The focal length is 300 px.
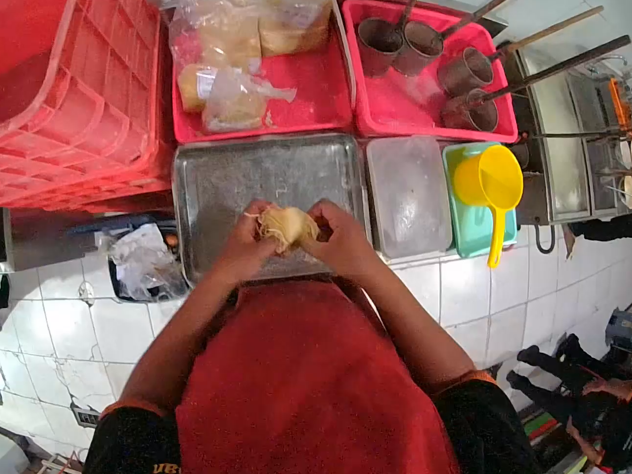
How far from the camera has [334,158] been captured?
61.9cm

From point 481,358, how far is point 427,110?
1.818 m

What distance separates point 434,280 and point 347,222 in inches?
52.45

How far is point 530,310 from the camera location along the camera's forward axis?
177.0 centimetres

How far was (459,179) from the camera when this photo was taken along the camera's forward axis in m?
0.644

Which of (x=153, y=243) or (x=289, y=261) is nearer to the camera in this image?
(x=289, y=261)

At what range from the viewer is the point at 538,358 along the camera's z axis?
6.150 ft

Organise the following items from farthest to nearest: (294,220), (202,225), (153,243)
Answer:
1. (153,243)
2. (202,225)
3. (294,220)

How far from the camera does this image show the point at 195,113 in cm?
53.4

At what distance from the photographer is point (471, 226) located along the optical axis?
0.668 meters

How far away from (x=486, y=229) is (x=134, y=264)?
1.103 m

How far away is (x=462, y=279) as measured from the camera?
1620 millimetres

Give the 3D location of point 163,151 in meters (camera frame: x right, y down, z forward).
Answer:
(-0.325, -0.188, 0.574)

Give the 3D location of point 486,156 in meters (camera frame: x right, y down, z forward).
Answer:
(0.375, -0.172, 0.565)

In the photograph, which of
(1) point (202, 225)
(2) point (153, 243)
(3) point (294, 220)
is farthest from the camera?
(2) point (153, 243)

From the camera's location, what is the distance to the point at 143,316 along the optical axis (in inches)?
54.42

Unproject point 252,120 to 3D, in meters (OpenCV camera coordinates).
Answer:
(-0.118, -0.226, 0.542)

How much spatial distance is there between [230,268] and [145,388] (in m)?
0.212

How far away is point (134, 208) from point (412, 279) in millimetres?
1378

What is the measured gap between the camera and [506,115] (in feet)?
1.829

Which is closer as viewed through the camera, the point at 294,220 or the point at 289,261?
the point at 294,220

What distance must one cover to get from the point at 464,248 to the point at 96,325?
1759 mm
